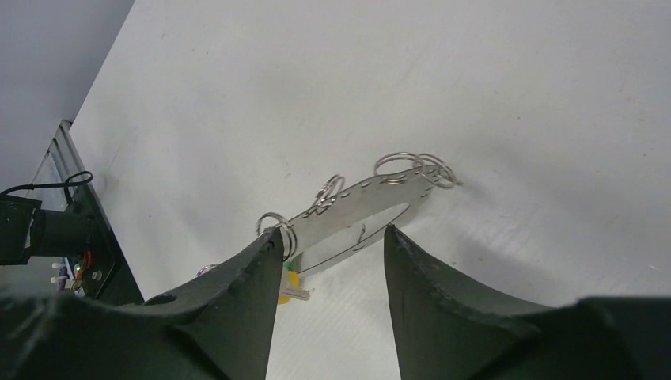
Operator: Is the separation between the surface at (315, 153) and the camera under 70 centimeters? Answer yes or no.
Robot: Yes
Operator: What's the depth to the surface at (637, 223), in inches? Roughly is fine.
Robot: 7 inches
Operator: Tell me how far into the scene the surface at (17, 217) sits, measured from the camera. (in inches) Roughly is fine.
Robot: 16 inches
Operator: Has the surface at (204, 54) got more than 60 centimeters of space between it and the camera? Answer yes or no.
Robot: No
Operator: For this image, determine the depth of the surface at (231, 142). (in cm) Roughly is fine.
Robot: 37 centimeters
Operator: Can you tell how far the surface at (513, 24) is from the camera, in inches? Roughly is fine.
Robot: 9 inches
